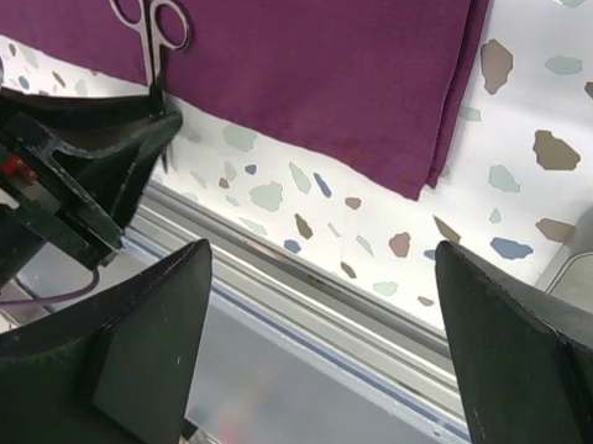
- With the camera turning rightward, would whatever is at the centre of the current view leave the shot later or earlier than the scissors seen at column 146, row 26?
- Later.
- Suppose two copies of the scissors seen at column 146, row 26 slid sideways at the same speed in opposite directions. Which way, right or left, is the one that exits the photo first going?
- Left.
